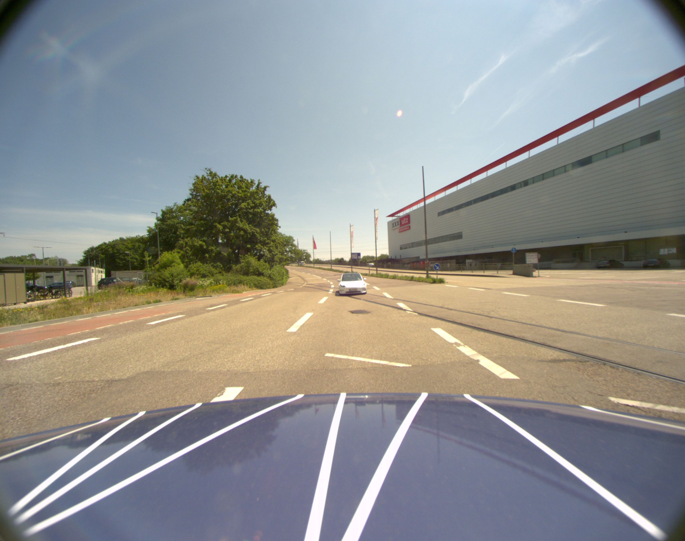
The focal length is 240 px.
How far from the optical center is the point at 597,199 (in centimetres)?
4720

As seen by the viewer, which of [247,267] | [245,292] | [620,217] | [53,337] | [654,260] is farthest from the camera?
[620,217]

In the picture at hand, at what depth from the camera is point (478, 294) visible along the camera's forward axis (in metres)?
13.1

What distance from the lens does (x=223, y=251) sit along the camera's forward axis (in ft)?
82.5

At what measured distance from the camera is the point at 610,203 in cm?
4536

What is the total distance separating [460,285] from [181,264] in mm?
25297

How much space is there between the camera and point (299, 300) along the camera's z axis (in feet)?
47.4

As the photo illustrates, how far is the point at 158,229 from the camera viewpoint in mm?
48065

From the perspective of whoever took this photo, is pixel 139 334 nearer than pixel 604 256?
Yes

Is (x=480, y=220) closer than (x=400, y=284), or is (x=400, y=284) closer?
(x=400, y=284)

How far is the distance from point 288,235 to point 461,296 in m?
43.8

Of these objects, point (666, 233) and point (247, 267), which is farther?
point (666, 233)

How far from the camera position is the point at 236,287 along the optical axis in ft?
75.1

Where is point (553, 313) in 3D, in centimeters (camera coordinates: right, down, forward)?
(666, 127, 764)

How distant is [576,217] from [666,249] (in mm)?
16435

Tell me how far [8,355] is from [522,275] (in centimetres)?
3431

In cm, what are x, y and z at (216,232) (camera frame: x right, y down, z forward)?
(-1366, -431, 2572)

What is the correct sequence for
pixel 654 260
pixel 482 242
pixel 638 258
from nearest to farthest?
pixel 654 260, pixel 638 258, pixel 482 242

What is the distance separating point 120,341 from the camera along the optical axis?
6256 millimetres

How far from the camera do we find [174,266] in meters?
23.2

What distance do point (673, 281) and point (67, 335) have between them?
32.1 m

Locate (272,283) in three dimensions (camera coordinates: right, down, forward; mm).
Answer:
(-8013, 1182, 26987)

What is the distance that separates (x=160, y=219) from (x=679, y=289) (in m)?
61.2
